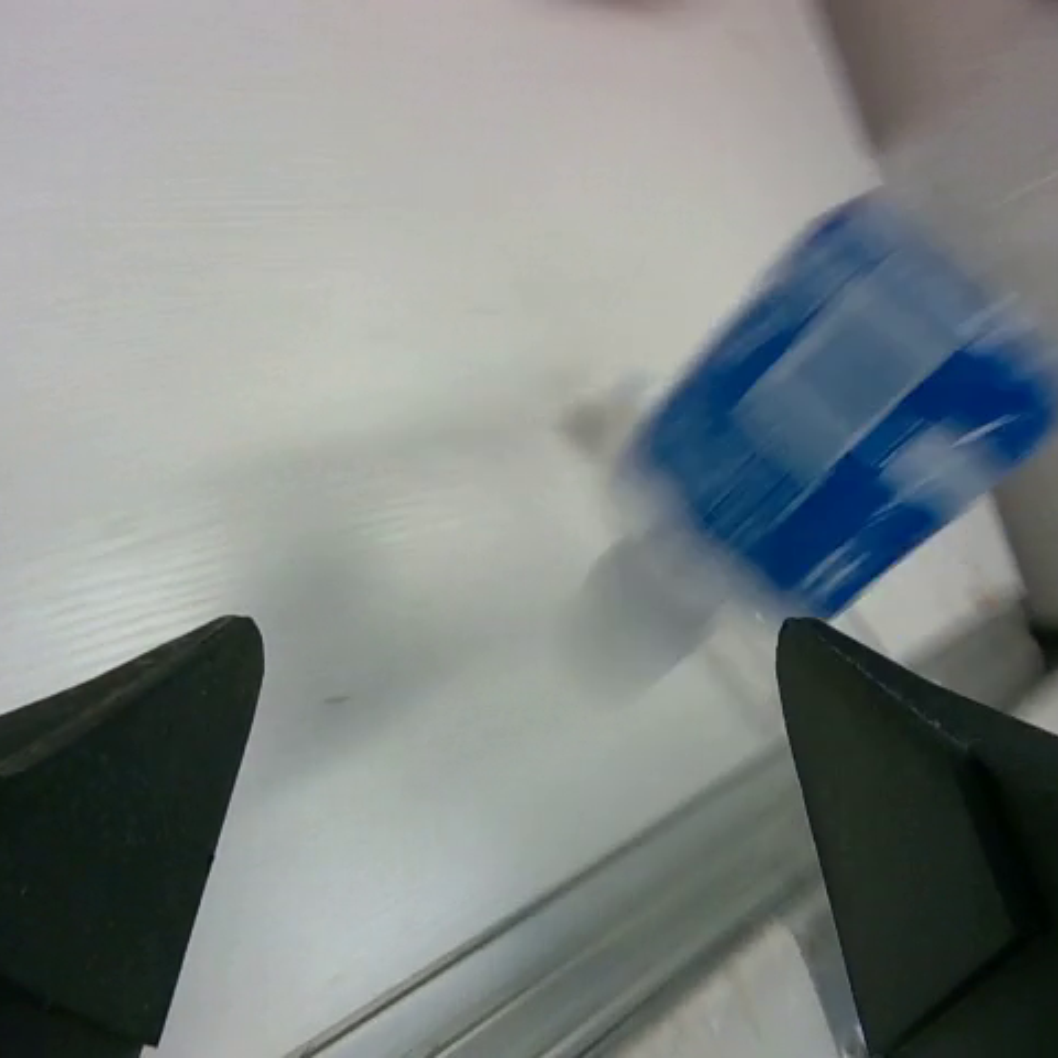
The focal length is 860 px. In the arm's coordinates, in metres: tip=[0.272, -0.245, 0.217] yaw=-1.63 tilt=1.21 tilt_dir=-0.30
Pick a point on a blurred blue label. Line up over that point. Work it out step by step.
Blurred blue label: at (854, 408)
Going straight down, the gripper lands at: (231, 707)
Offset right in the picture ≈ 0.060 m
Offset up in the picture ≈ 0.046 m
Picture right, in the arm's axes = (cos(yaw), sin(yaw)) = (cos(-1.63), sin(-1.63)) = (-0.059, -0.998)
Picture up, in the arm's axes = (-sin(yaw), cos(yaw)) = (0.998, -0.059)
Move = offset right · picture right + offset up · picture up = 0.060 · (-0.059, -0.998) + 0.046 · (0.998, -0.059) = (0.042, -0.063) m
Target = tip + move = (0.272, -0.245) + (0.042, -0.063) = (0.314, -0.308) m
Length of the move = √(0.042² + (-0.063)²) = 0.076 m
Lined up to begin with (within 0.02 m)? 0.076 ≥ 0.02, so no
